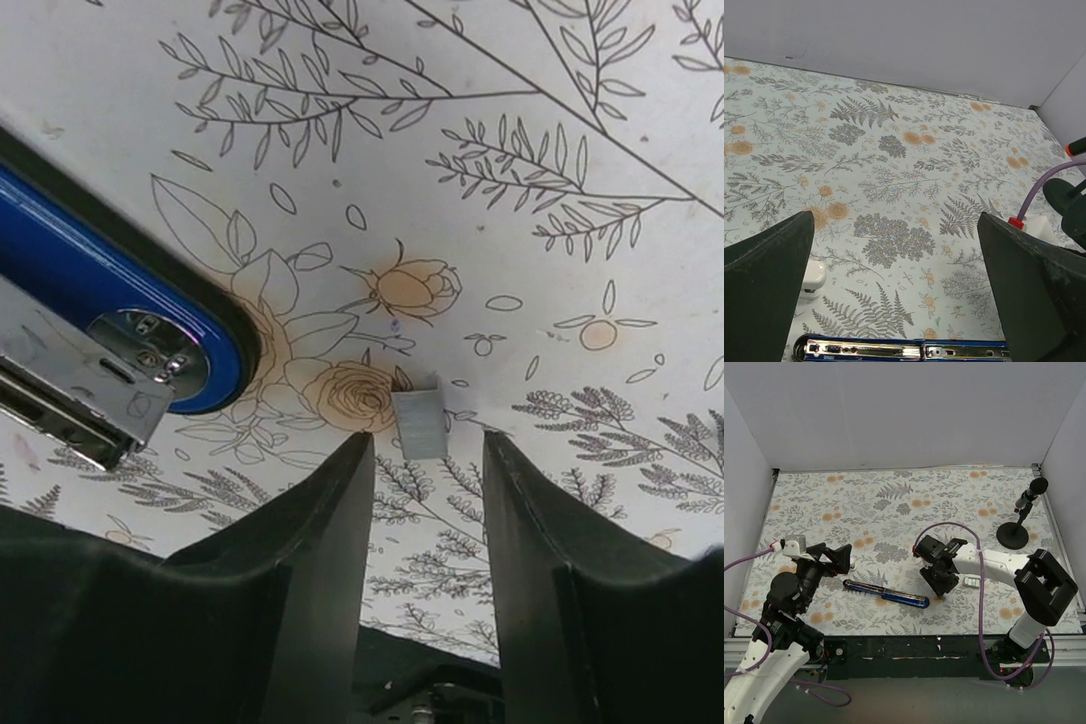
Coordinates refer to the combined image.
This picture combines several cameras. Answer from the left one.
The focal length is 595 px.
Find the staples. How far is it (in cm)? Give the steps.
Pixel: (419, 423)
Opposite edges: (397, 427), (445, 422)
Apparent size = √((445 − 397)² + (427 − 422)²) = 48 px
True size ≈ 1.3 cm
Distance = focal length × true size ÷ apparent size = 595 × 1.3 ÷ 48 = 16.1 cm
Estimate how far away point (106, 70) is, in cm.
10.7
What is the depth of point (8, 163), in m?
0.112
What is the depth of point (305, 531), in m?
0.083
